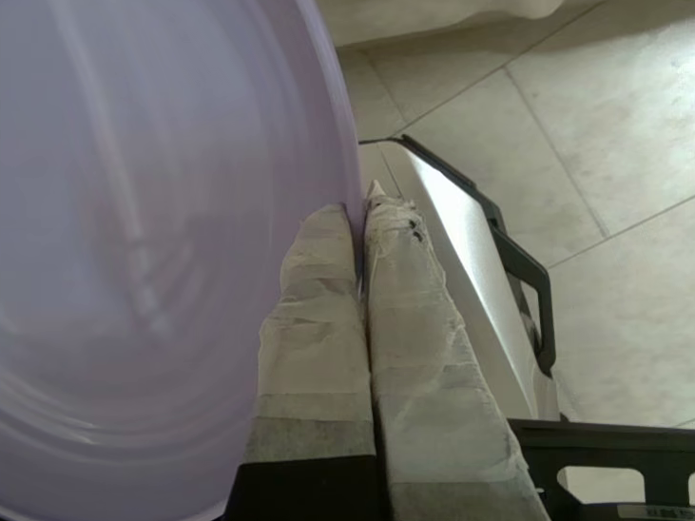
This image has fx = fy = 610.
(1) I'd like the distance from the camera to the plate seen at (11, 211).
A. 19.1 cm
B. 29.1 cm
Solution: A
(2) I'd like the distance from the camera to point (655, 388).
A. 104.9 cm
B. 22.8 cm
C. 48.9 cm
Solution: A
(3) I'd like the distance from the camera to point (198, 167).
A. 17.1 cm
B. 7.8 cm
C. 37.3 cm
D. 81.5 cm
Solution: A
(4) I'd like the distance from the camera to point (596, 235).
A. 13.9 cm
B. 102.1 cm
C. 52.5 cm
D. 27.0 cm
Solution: B
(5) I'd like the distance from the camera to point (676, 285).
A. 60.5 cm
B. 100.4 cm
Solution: B
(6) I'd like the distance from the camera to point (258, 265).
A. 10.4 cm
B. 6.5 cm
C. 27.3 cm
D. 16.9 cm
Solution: D
